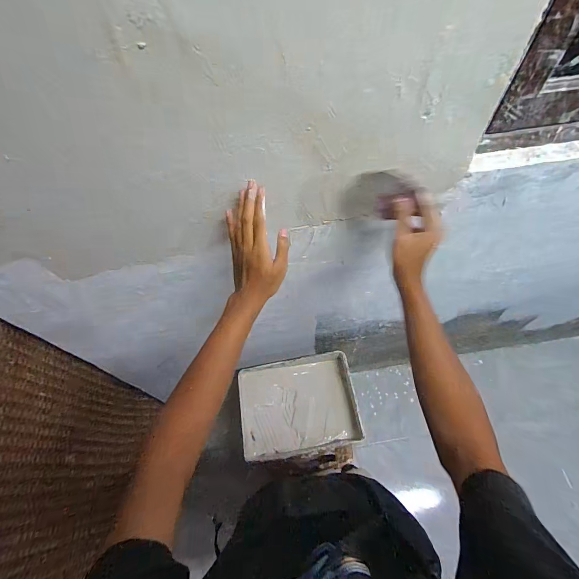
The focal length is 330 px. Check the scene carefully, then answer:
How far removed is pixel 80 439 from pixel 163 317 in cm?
61.8

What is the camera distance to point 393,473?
1.294 meters

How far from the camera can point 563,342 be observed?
1631 mm

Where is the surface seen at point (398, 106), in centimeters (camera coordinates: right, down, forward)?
(13.7, -22.9, 41.3)

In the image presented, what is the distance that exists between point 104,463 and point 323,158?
3.877 feet

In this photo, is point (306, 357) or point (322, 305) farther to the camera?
point (306, 357)

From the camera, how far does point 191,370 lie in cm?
45.1

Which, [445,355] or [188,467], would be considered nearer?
[188,467]

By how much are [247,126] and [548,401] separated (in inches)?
80.47

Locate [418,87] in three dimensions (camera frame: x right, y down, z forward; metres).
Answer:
(0.154, -0.242, 0.394)

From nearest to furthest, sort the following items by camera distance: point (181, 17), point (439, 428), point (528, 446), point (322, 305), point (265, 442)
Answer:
point (181, 17) < point (439, 428) < point (322, 305) < point (265, 442) < point (528, 446)

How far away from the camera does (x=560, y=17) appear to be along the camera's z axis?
0.382 m

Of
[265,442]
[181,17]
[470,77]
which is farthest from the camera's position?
[265,442]

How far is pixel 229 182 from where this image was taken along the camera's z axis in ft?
1.551

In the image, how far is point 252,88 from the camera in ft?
1.211

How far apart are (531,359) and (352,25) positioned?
6.323ft

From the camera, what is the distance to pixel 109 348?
3.165 ft

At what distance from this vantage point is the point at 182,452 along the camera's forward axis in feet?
1.327

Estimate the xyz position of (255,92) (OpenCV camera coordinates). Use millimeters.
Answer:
(-38, -223, 373)

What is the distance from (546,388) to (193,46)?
208.6cm

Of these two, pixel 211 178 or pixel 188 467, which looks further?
pixel 211 178

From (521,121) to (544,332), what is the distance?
1418mm

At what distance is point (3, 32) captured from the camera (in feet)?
0.985
